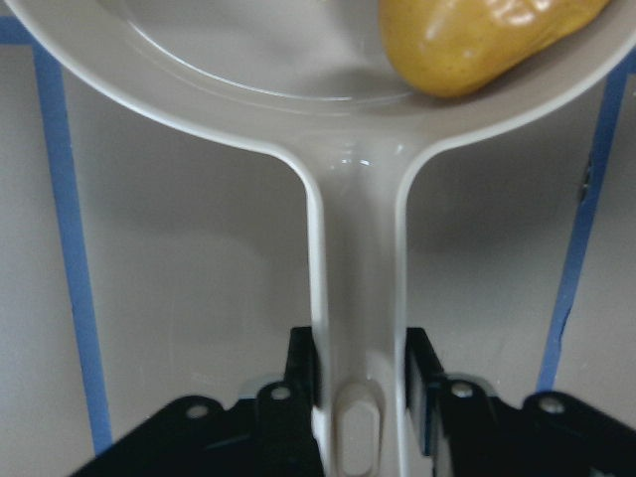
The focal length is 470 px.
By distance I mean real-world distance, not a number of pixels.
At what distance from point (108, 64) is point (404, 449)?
0.502 feet

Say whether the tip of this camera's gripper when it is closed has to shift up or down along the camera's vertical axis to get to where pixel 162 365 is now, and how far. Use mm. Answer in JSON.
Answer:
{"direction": "down", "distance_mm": 24}

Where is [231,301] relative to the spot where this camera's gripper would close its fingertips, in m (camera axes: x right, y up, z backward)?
(-0.057, 0.008, -0.063)

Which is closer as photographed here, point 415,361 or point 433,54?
point 415,361

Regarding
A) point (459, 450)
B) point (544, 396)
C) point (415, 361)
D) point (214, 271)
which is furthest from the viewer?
point (214, 271)

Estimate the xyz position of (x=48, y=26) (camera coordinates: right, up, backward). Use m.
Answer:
(-0.080, 0.061, -0.132)

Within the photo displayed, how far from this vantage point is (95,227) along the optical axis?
205mm

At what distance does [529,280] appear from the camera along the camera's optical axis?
234mm

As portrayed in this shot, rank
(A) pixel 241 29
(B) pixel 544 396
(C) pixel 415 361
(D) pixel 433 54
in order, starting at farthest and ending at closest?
(A) pixel 241 29 → (D) pixel 433 54 → (C) pixel 415 361 → (B) pixel 544 396

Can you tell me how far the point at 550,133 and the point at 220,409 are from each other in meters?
0.18

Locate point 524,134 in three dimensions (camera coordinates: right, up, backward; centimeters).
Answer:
(8.9, 4.7, -21.0)

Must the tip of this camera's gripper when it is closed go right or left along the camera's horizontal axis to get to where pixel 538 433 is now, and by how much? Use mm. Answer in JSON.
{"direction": "right", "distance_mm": 34}

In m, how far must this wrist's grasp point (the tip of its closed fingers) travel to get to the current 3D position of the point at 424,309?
0.08

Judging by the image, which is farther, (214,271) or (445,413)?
(214,271)

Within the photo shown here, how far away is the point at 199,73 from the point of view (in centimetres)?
18.0

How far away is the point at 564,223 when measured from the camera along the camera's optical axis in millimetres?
226

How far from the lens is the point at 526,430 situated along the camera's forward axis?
0.10 metres

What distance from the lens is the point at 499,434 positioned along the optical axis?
3.38 inches

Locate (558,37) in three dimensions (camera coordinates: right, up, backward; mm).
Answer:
(77, 66, -153)

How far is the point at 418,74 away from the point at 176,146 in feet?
0.34

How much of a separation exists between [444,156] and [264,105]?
8.3 cm

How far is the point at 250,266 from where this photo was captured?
0.22 m

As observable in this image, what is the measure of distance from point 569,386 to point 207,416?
0.23 meters

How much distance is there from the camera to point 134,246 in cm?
20.9

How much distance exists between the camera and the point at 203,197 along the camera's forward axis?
20.5cm

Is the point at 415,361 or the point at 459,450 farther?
the point at 415,361
